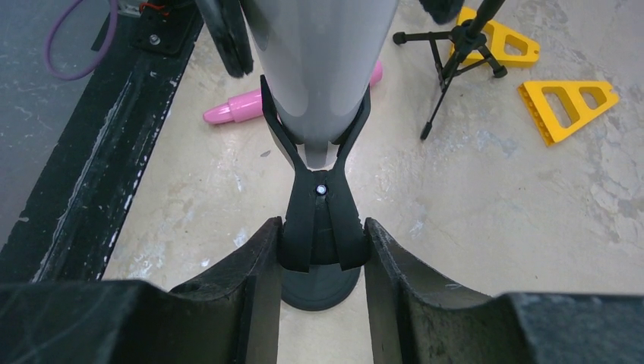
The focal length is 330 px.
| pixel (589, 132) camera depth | 0.457 m. |
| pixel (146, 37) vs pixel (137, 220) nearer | Pixel (137, 220). |
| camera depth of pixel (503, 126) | 0.452 m. |
